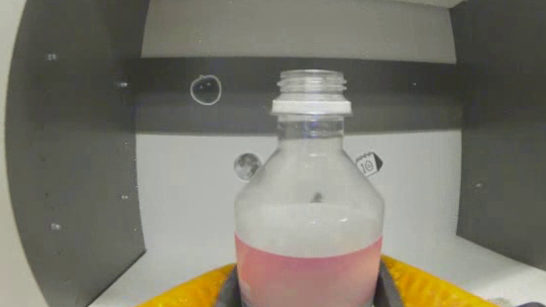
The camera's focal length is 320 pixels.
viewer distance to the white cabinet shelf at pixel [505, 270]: 0.31 m
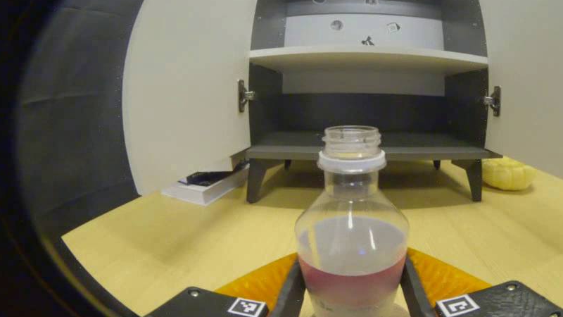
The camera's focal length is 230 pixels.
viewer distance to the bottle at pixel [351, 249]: 0.09 m
